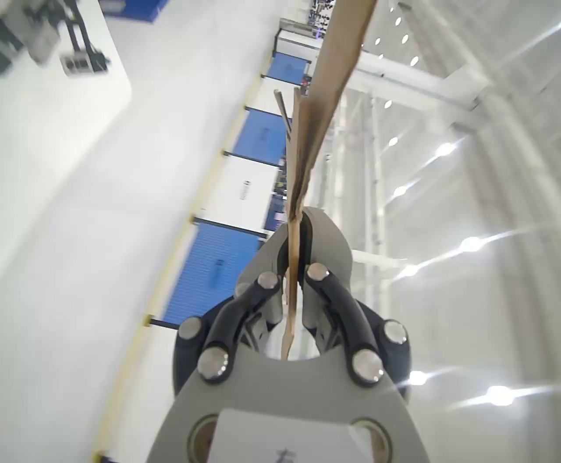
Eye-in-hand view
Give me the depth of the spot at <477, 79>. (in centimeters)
Approx. 323.0 cm

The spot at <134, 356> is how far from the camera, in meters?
Approx. 2.391 m

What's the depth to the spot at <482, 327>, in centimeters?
Approx. 268.0 cm

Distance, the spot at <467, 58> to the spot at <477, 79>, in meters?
Approx. 0.579 m

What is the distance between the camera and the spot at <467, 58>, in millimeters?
Approx. 3435 mm

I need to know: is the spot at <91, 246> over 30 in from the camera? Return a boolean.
True

